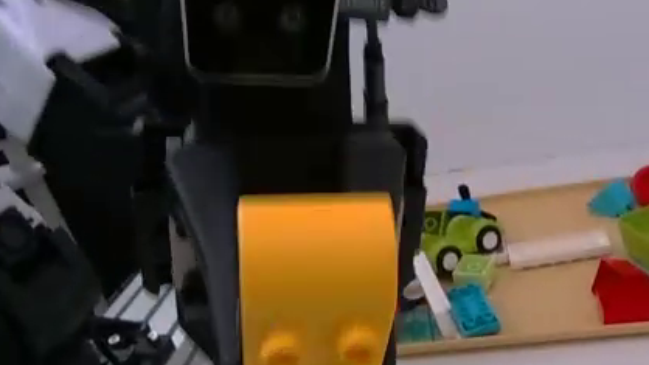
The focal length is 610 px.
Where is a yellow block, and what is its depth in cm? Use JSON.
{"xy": [317, 255], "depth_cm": 11.9}
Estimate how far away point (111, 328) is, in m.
0.561
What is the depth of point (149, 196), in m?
0.206
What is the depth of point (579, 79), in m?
0.782
